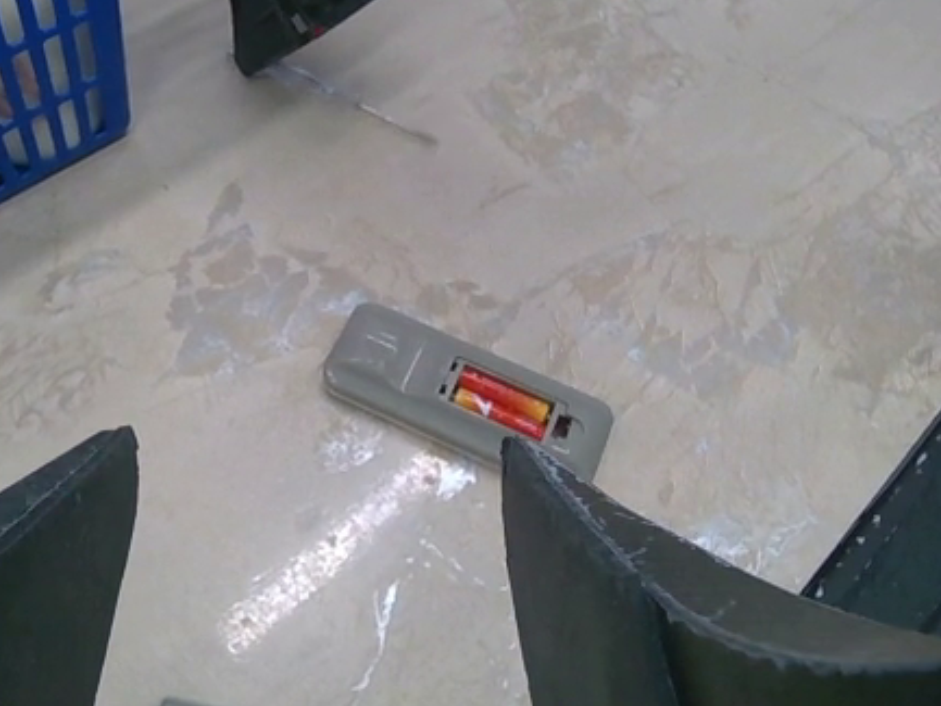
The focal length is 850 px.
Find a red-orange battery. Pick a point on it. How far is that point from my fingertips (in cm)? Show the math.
Where the fingertips would meet: pixel (317, 453), depth ≈ 14.8 cm
Red-orange battery: pixel (496, 392), depth ≈ 38.7 cm
Ahead = object depth - fingertip depth = 38.7 - 14.8 = 23.9 cm
Right of the fingertips ≈ 6.9 cm
Down from the fingertips ≈ 1.2 cm
Distance = √(ahead² + right² + down²) = √(23.9² + 6.9² + 1.2²) = 24.9 cm
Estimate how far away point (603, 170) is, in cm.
47.7
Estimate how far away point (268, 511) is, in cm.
37.6
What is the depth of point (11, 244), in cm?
43.9
